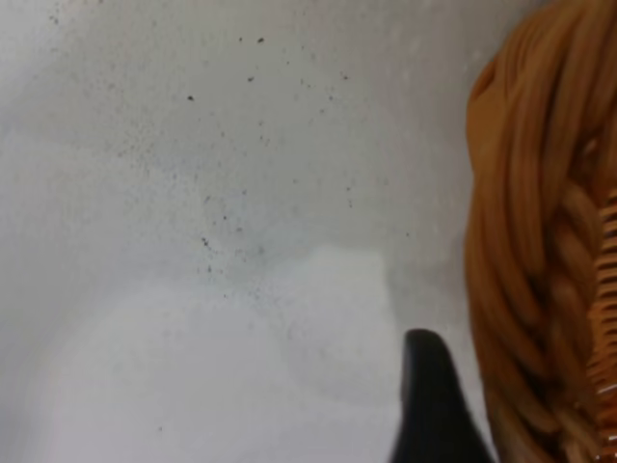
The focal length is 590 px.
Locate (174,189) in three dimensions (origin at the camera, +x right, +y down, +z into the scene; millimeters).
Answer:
(-42, -15, 176)

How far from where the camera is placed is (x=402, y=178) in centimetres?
18.5

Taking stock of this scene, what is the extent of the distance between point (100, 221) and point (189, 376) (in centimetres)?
6.5

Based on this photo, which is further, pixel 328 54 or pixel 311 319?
pixel 311 319

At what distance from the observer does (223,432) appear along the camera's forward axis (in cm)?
22.3

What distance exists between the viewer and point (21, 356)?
0.195 m

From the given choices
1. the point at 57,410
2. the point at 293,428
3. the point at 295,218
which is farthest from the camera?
the point at 293,428

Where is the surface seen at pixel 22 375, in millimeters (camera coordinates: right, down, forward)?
(-97, 46, 199)

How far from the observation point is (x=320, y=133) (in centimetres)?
17.4

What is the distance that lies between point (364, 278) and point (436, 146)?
5.0 cm

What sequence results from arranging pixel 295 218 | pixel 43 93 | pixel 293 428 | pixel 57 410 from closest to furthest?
pixel 43 93
pixel 295 218
pixel 57 410
pixel 293 428

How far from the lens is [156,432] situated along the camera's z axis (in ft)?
0.716

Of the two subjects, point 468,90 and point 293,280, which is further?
point 293,280

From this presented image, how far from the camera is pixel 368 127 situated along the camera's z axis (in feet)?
0.576

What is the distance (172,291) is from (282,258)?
37mm

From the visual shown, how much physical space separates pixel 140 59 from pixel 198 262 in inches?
2.51

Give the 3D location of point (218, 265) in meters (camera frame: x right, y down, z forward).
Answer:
(-0.031, 0.009, 0.190)

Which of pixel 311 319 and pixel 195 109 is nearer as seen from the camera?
pixel 195 109

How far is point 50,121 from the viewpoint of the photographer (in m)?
0.162

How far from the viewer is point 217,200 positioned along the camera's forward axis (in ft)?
0.588

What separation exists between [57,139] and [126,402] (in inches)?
3.81

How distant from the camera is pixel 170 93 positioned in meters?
0.163

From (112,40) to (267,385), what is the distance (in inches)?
4.97
